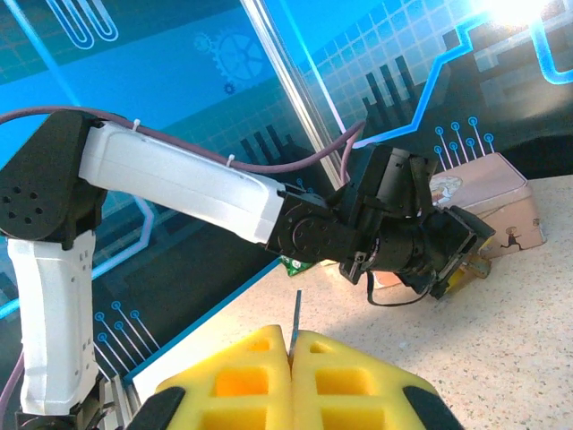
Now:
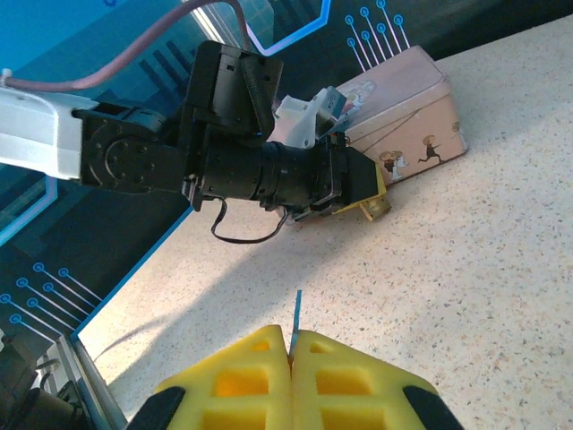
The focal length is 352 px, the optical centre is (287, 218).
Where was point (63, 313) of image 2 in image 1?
[123, 354]
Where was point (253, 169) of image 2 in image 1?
moved
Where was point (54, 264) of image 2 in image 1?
[129, 305]
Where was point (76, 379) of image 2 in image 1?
[125, 425]
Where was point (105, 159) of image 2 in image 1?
moved
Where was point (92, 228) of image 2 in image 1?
[168, 278]
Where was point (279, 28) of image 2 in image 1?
[370, 127]
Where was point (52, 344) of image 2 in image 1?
[107, 381]
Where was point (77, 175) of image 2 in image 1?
moved
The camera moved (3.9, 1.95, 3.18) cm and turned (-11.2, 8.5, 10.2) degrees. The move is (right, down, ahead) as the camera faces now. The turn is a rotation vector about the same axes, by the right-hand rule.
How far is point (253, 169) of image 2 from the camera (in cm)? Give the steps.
Match in image 1: it moved, so can't triangulate
Depth by eye ≈ 29.6 cm
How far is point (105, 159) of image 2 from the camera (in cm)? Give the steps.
Match in image 1: it moved, so can't triangulate
Depth by eye ≈ 25.7 cm
